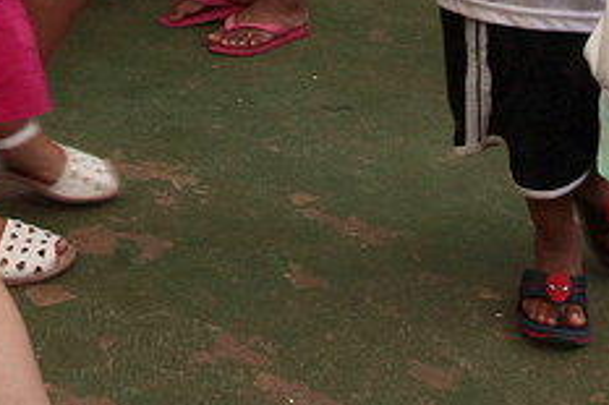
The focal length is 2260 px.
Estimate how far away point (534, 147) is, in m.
2.151
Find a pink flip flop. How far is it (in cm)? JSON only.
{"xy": [260, 48], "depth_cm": 295.9}
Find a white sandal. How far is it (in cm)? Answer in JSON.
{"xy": [61, 189], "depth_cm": 240.0}
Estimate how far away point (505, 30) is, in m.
2.129
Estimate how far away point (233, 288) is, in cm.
224.0
